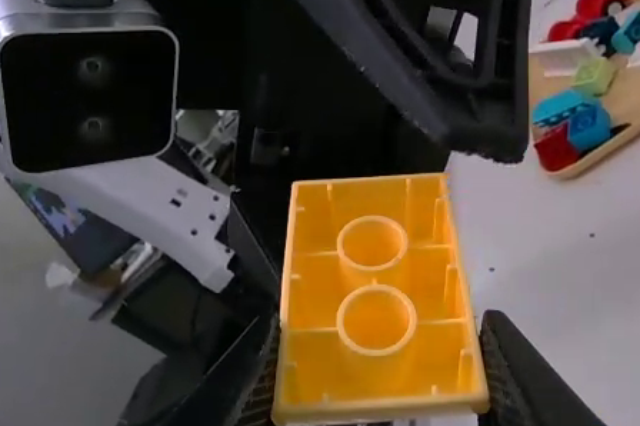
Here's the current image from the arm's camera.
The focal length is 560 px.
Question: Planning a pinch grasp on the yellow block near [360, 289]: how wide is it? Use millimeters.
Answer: Around 31 millimeters, I'd say.

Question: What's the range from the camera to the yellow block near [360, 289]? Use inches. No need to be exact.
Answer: Close to 4 inches.

